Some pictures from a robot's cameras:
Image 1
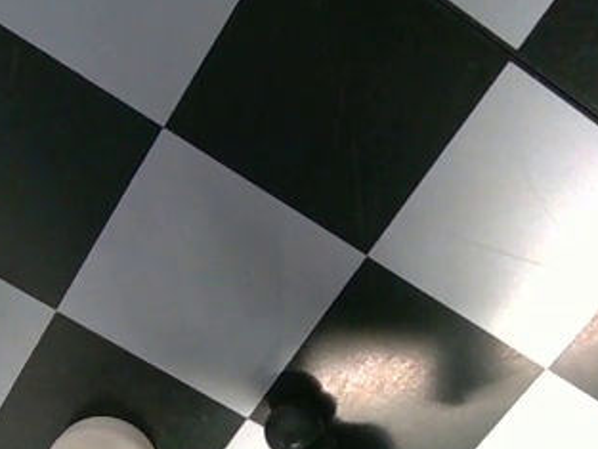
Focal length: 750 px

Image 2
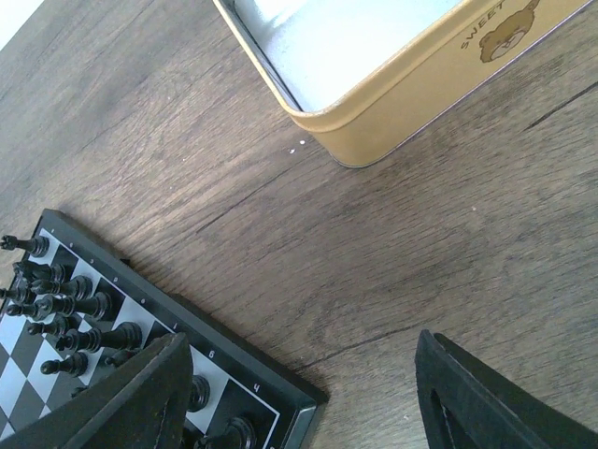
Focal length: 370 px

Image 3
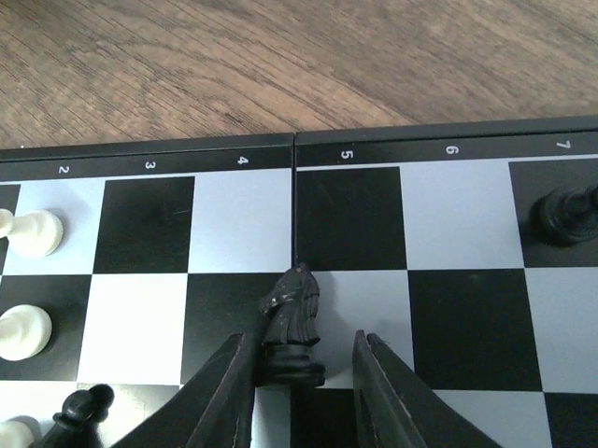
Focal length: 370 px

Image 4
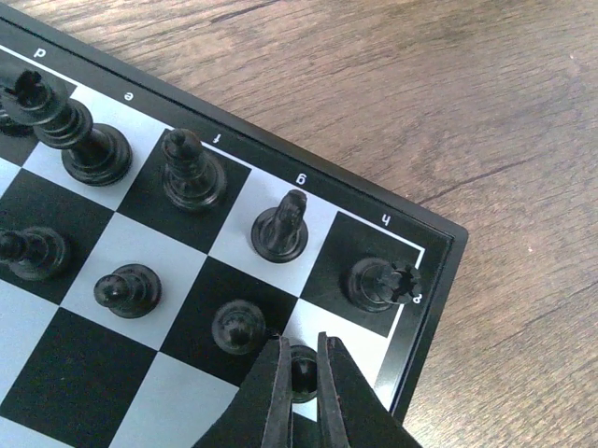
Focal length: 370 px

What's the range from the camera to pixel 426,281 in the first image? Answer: roughly 4.0 in
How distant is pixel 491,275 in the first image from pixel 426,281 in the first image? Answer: roughly 0.4 in
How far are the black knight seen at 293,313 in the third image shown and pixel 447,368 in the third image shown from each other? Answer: roughly 1.7 in
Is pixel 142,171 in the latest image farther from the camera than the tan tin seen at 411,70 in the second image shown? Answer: no
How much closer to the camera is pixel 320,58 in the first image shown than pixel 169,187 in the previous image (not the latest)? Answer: 1.0 in
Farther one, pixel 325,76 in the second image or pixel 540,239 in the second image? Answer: pixel 325,76 in the second image
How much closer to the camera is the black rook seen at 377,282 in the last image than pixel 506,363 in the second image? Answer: 1.8 in
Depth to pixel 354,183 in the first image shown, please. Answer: roughly 3.9 in
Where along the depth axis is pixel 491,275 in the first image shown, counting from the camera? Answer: roughly 4.0 in
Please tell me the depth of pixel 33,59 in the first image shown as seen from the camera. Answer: roughly 3.8 in
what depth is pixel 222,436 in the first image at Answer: roughly 4.5 in
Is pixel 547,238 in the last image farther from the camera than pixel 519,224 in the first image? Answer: yes
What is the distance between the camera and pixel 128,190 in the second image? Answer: roughly 11.1 in
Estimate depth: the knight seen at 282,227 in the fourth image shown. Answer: roughly 3.9 in
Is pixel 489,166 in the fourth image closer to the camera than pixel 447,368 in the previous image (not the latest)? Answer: no
